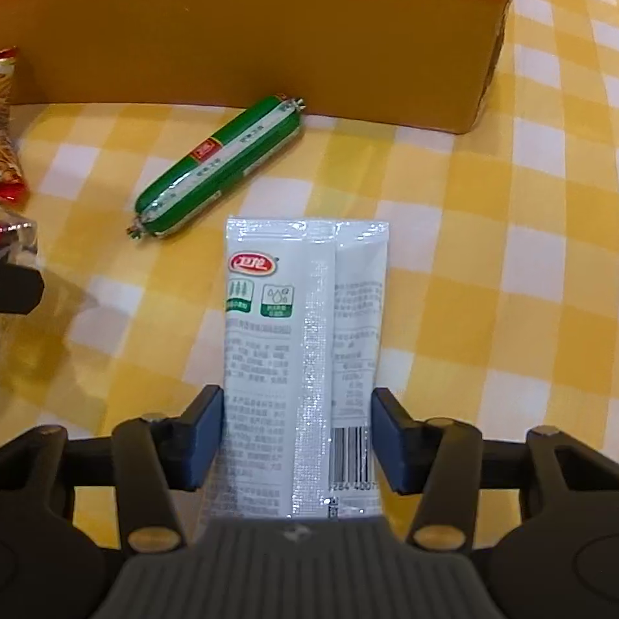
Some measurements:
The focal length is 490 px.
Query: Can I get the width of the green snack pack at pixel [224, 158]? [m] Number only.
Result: 0.024
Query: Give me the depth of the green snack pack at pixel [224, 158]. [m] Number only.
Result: 0.197
